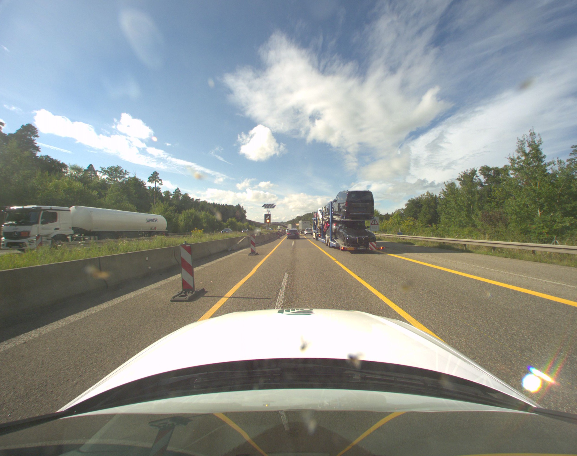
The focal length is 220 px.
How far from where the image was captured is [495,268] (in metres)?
7.64

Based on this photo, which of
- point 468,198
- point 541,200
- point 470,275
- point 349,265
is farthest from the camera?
point 468,198

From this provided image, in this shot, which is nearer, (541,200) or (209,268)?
(209,268)

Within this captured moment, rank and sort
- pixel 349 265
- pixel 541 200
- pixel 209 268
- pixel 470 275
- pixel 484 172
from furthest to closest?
pixel 484 172 → pixel 541 200 → pixel 349 265 → pixel 470 275 → pixel 209 268

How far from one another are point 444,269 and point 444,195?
30.9 m

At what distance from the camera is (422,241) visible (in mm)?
18649

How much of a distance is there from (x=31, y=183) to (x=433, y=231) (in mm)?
67251

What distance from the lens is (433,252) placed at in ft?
42.3

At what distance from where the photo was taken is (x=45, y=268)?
4.58 m

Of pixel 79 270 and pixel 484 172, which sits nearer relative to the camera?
pixel 79 270

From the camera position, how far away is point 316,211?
2588 cm

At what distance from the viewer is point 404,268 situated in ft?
26.3

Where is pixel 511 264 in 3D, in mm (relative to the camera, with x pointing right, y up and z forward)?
(8556, -1449, 8426)

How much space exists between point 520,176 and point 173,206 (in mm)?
54120

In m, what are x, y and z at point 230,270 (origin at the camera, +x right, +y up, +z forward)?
(-2.31, -1.60, 8.04)

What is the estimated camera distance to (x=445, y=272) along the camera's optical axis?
281 inches

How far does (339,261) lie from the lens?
9801 mm

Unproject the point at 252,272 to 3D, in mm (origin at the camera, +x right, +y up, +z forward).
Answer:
(-1401, -1590, 7546)

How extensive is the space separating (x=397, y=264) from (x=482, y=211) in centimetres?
2241

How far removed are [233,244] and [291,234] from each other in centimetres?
1299

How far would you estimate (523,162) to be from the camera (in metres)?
20.2

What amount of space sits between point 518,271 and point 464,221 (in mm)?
27456

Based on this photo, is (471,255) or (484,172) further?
(484,172)
